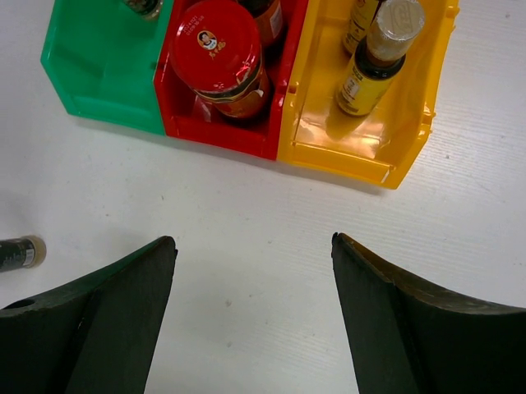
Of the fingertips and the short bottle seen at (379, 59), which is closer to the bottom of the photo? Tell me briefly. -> The fingertips are nearer the bottom of the photo than the short bottle seen at (379, 59).
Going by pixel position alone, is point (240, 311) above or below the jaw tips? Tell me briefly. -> In the picture, point (240, 311) is below the jaw tips.
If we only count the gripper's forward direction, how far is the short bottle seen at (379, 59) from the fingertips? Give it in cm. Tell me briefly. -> The short bottle seen at (379, 59): 13.1cm.
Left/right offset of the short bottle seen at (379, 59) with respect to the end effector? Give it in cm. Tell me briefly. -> 8.3cm to the right.
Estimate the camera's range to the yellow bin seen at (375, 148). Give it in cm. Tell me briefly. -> Approximately 33.7cm.
